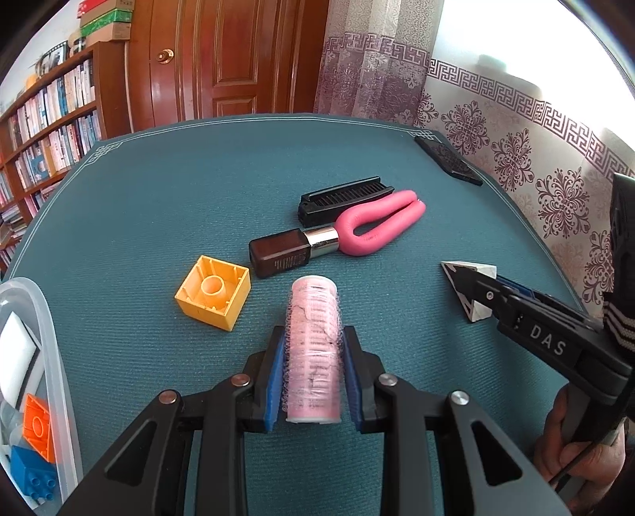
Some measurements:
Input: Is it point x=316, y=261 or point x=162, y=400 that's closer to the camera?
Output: Point x=162, y=400
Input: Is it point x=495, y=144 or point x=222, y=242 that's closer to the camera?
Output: Point x=222, y=242
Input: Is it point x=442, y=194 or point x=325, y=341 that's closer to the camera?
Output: Point x=325, y=341
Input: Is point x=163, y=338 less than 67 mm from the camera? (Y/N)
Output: N
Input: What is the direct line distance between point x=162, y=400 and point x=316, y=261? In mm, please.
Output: Approx. 129 mm
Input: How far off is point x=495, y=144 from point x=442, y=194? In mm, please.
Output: Approx. 271 mm
